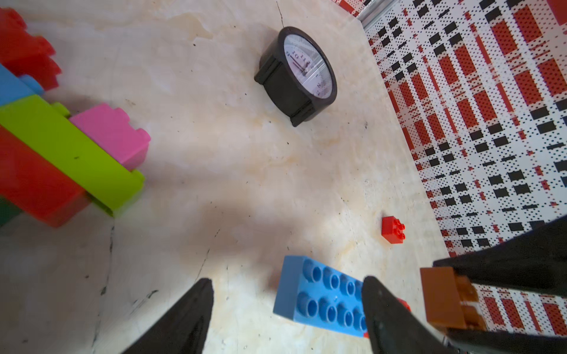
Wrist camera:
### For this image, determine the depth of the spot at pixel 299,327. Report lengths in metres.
approximately 0.190 metres

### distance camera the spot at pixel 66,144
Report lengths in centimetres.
approximately 10.1 centimetres

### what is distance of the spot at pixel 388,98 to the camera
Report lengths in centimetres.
approximately 53.6 centimetres

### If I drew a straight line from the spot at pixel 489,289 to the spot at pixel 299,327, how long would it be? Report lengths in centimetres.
approximately 64.0 centimetres

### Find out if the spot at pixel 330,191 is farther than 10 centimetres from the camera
yes

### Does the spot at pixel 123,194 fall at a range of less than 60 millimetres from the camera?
no

